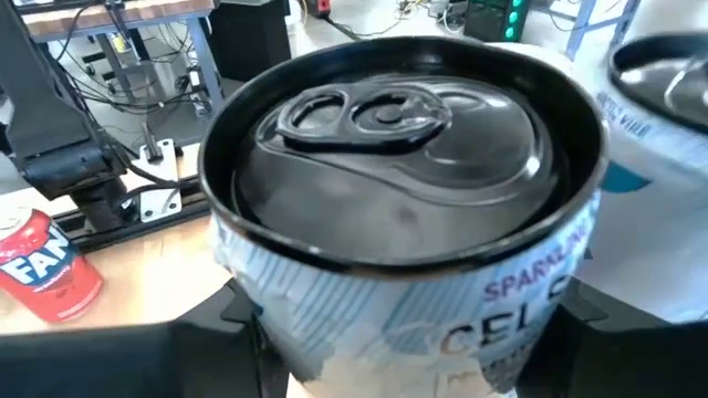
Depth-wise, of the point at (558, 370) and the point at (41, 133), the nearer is the point at (558, 370).
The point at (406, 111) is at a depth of 75 mm.
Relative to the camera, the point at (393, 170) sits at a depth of 65 mm.
